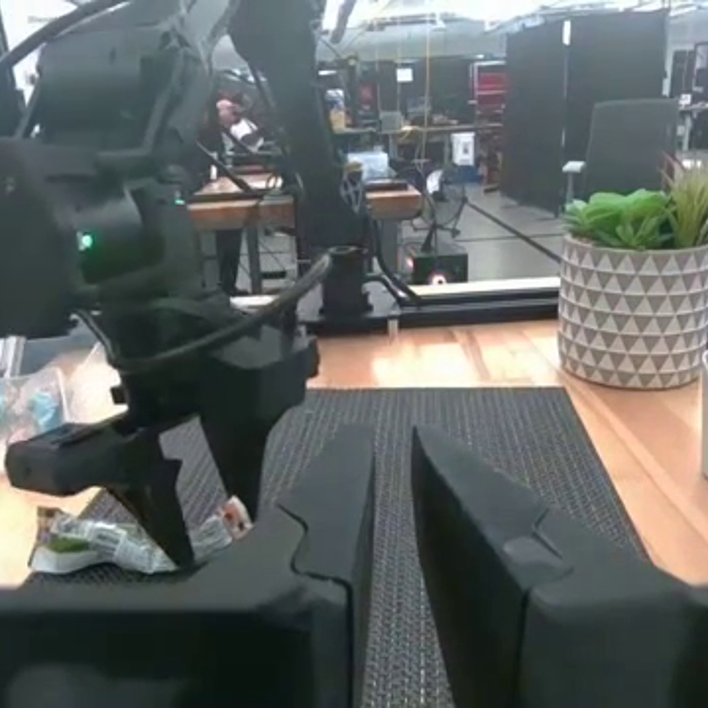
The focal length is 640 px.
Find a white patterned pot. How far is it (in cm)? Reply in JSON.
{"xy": [638, 294], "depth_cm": 53.0}
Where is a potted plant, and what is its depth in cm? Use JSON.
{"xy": [642, 246], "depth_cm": 53.8}
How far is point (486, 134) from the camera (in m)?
4.43
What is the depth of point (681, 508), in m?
0.40
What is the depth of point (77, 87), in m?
0.30
